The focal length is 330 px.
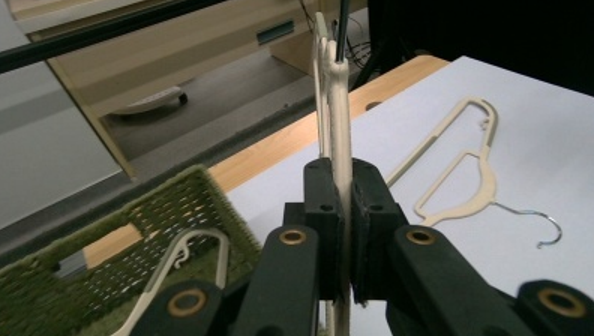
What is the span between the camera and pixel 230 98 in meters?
1.886

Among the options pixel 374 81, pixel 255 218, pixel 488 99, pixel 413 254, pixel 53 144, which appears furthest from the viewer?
pixel 53 144

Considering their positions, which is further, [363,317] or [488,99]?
[488,99]

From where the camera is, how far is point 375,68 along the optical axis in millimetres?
1639

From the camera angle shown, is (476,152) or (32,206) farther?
(32,206)

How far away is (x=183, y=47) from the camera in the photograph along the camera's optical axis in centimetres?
137.3

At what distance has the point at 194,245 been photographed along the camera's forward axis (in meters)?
0.408

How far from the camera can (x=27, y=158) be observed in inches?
47.51

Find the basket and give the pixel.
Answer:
(182,260)

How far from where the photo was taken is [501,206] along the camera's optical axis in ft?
1.341

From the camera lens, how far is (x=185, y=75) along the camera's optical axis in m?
1.439

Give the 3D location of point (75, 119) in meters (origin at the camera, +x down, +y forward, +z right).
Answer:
(-0.184, 1.234, -0.831)

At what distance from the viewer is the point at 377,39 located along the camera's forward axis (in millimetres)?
1557

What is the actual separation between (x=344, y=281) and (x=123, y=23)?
3.490ft

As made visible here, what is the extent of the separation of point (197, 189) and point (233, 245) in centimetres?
9.0

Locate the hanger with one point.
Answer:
(336,114)

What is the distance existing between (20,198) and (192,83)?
1.130 metres

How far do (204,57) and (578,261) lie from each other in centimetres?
143.8

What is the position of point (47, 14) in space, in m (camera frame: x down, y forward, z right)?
(-0.483, 1.032, -0.784)
